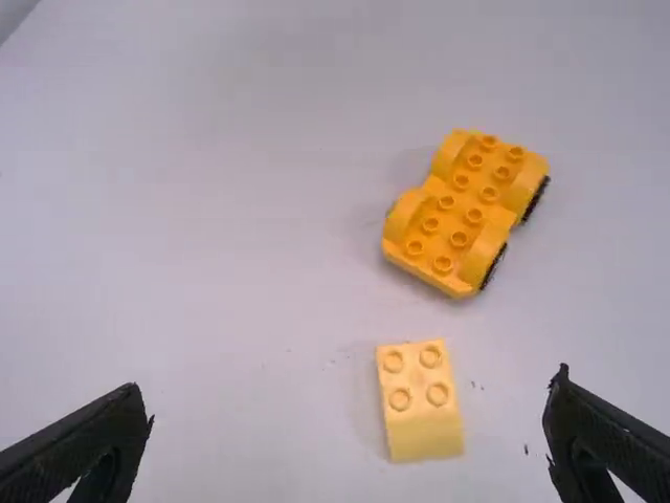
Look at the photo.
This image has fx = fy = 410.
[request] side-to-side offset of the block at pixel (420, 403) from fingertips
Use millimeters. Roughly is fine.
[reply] right: 32
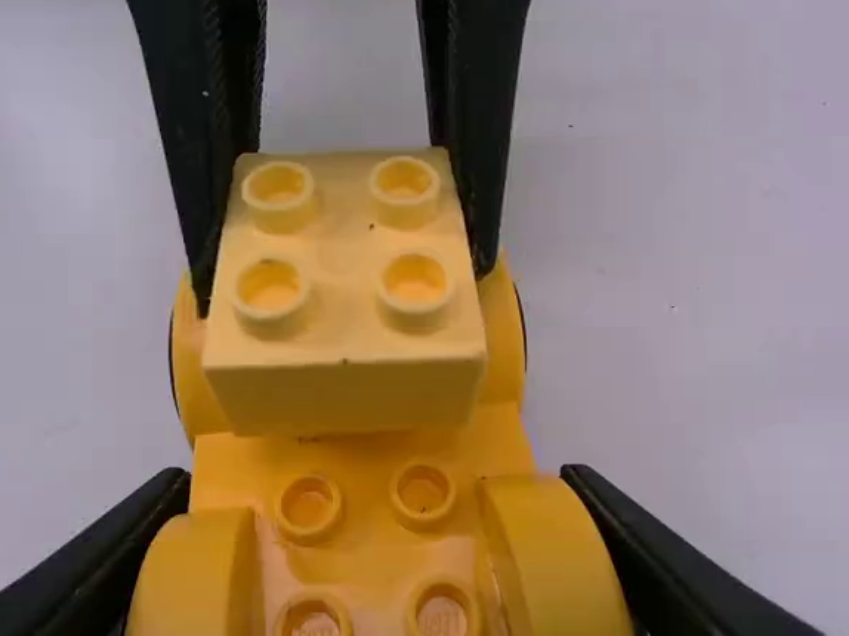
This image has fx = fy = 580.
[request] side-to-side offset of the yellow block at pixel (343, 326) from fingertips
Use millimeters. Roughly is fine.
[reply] left: 5
